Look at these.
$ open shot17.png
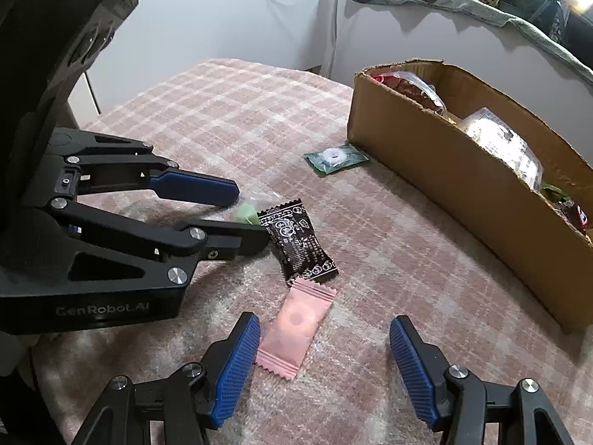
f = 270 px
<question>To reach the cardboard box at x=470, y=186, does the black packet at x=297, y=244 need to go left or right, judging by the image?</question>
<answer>right</answer>
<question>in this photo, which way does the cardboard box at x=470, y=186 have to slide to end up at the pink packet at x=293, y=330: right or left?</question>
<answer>left</answer>
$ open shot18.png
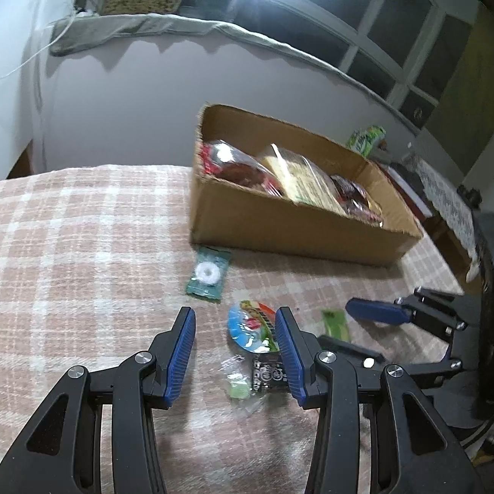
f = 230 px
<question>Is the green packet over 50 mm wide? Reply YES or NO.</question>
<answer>NO.</answer>
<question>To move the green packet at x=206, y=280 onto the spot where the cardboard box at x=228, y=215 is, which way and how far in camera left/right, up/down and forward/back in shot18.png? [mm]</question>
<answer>15 right, 45 up, 6 back</answer>
